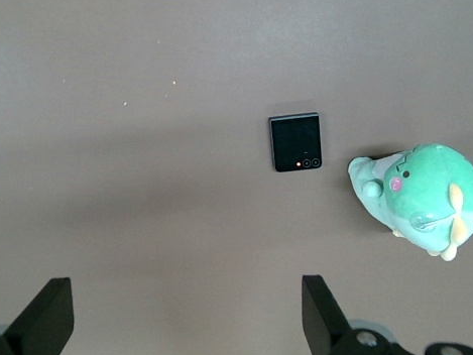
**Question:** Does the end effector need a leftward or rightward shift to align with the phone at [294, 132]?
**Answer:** right

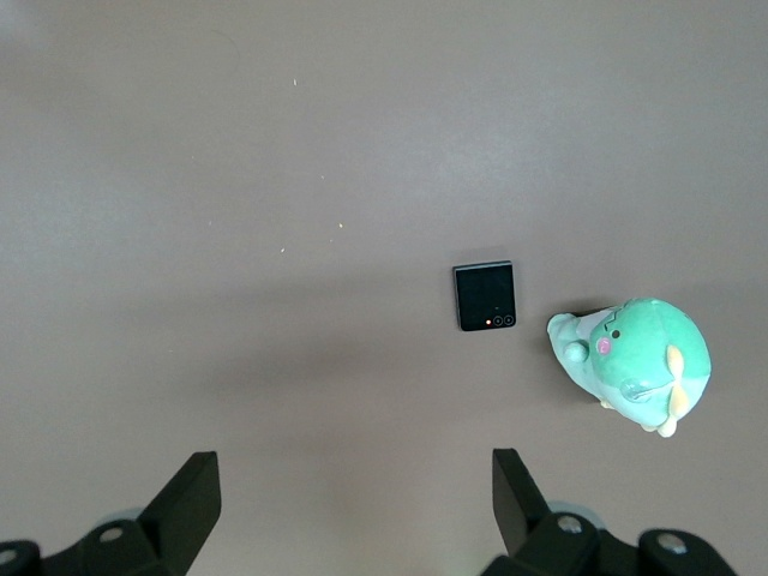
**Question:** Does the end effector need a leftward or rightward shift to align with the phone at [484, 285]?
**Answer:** right

